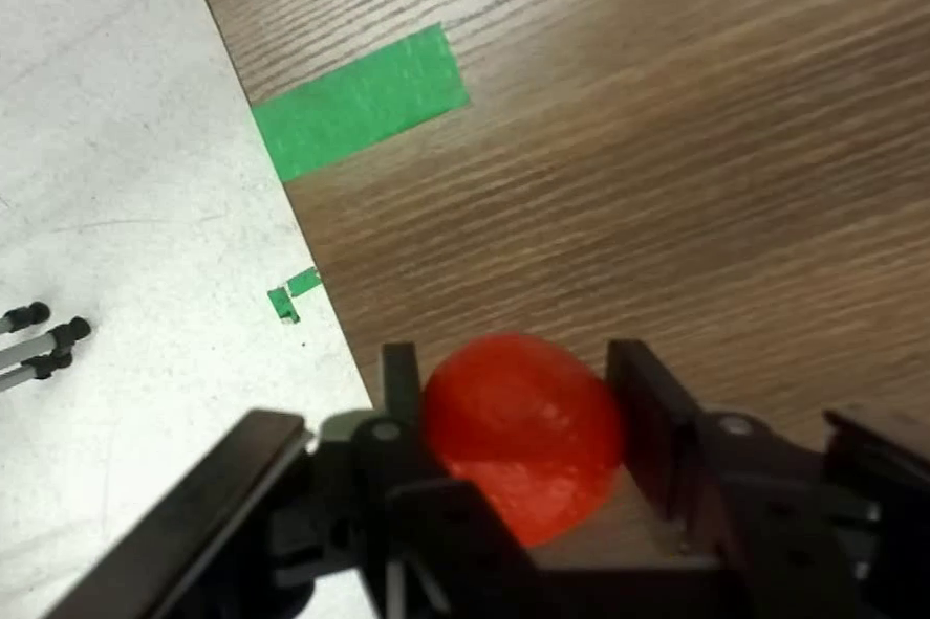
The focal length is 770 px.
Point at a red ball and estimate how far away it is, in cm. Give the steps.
Location: (521, 446)
Edge pixels: (453, 353), (603, 503)
Apparent size = sqrt((603 - 453)**2 + (503 - 353)**2) = 212 px
Real size ~ 4.2 cm
Depth = focal length * real size / apparent size = 770 * 4.2 / 212 = 15.3 cm
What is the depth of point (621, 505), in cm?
22.1
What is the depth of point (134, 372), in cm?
93.8
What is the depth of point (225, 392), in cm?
92.1
